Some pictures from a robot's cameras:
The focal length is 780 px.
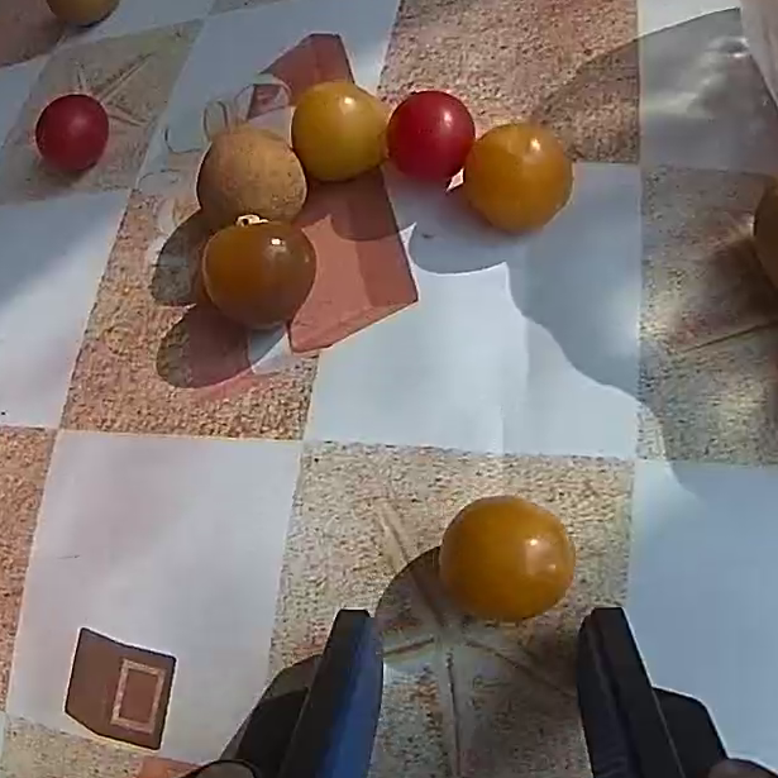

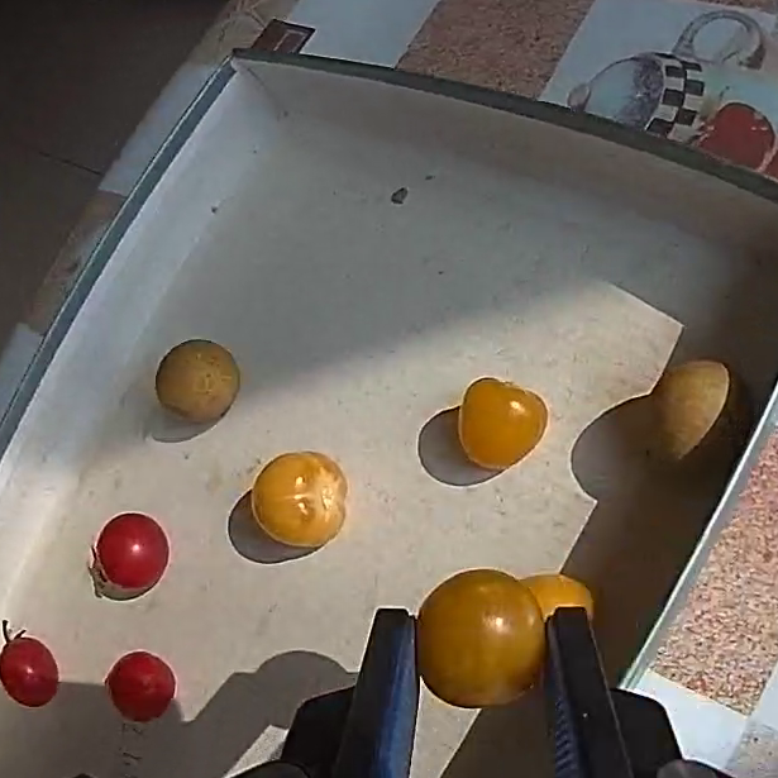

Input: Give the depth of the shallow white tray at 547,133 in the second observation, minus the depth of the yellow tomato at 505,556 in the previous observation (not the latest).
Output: 76 millimetres
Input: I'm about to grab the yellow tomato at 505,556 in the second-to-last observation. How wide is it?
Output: 22 millimetres
